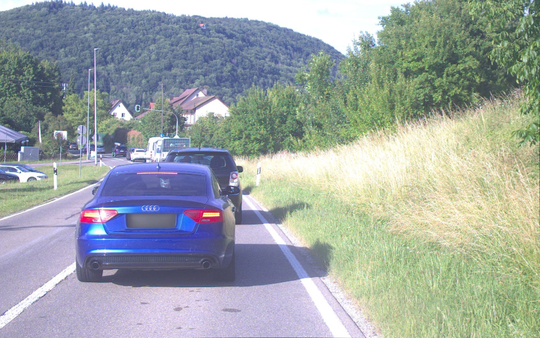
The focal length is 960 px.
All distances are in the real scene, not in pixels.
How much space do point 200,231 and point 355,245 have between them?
3929mm

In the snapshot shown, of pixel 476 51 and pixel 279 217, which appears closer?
pixel 279 217

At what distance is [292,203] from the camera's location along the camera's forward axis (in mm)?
25396

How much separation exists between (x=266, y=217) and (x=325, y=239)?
721cm

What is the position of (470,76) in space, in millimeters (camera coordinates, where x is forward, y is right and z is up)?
(46567, 9774, 4276)

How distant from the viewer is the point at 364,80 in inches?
1768

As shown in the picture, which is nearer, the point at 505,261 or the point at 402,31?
the point at 505,261

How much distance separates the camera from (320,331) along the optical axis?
8341mm

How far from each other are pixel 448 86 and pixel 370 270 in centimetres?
3510

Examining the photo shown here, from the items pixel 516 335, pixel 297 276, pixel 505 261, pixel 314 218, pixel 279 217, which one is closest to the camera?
pixel 516 335

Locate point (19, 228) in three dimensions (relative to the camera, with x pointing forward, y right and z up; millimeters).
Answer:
(18923, -4890, -1229)

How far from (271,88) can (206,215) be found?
2722 inches

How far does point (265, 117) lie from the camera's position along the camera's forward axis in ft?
255

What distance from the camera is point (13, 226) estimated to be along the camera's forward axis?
1910cm

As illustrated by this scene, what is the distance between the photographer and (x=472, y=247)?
11919mm

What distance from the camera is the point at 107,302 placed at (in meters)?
9.87

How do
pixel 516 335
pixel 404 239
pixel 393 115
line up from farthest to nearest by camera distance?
1. pixel 393 115
2. pixel 404 239
3. pixel 516 335

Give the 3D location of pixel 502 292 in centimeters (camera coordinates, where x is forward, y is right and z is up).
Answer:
(875, 213, -115)

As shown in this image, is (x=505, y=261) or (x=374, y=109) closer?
(x=505, y=261)

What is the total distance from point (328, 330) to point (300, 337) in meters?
0.35

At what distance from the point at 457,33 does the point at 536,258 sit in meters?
39.1

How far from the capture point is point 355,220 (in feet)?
57.9

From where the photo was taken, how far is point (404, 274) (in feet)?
35.5
